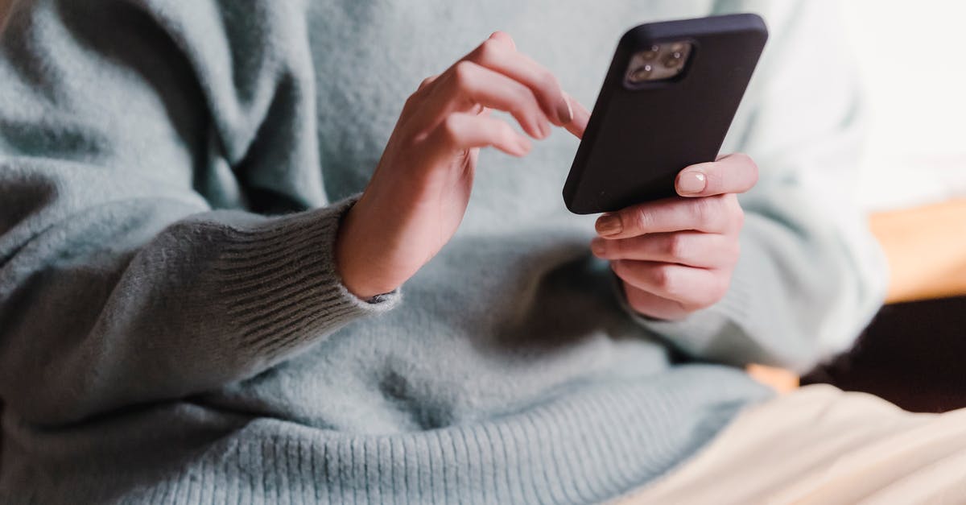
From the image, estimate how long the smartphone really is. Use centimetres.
15.0 centimetres
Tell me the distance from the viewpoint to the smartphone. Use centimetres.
64.2 centimetres
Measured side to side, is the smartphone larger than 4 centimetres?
yes
